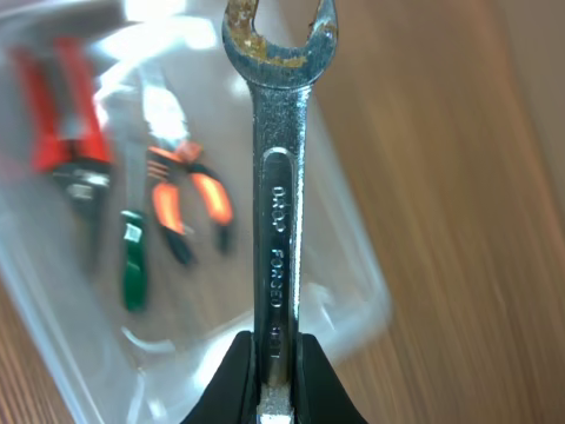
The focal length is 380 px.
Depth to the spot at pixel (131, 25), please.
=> 294 mm
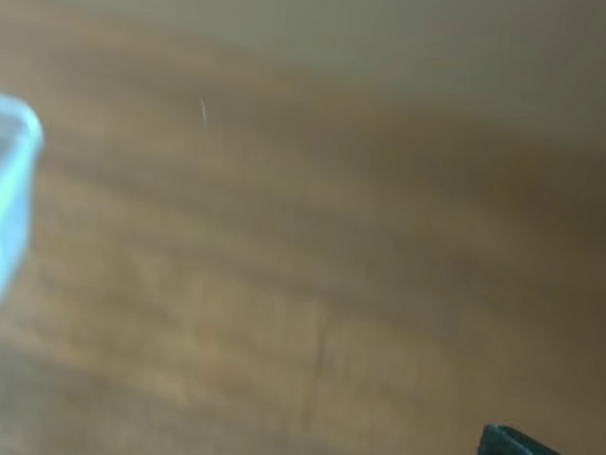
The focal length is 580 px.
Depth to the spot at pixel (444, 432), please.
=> 367 mm
